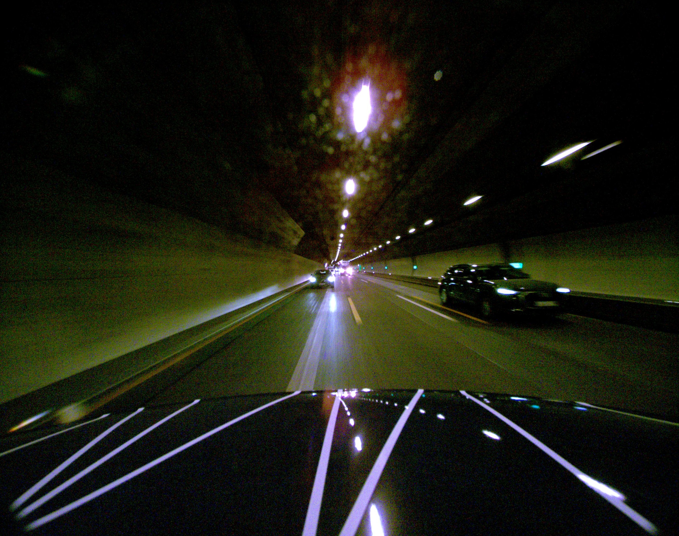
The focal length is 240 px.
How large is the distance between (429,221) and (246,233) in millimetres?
13218

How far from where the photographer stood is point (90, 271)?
13.2 feet

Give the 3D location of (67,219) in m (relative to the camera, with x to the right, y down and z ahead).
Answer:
(-4.18, -0.79, 3.66)

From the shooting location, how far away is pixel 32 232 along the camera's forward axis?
3.26m

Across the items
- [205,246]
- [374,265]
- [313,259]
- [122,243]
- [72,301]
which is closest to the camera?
[72,301]

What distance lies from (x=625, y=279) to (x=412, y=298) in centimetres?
825

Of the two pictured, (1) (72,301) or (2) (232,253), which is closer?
(1) (72,301)

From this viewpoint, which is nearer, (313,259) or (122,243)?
(122,243)

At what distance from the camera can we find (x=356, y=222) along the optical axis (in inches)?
748

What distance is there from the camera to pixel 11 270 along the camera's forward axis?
3068mm

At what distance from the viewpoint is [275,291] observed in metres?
14.9

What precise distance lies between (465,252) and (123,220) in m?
22.8

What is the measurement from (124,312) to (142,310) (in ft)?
1.39

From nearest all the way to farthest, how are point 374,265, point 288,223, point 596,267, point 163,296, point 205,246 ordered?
point 163,296 → point 205,246 → point 596,267 → point 288,223 → point 374,265

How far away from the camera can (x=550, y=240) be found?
12.8 meters

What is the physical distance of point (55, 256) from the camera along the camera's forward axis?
353cm

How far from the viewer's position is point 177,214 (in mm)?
5934

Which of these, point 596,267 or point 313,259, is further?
point 313,259

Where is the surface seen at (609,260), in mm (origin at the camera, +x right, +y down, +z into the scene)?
(11482, -448, 10197)

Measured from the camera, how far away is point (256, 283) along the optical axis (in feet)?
39.3

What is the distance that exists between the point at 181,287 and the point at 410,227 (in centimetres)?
1887

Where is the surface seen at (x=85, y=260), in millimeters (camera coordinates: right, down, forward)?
(-4230, -173, 3953)

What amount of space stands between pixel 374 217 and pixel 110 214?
15.0 meters
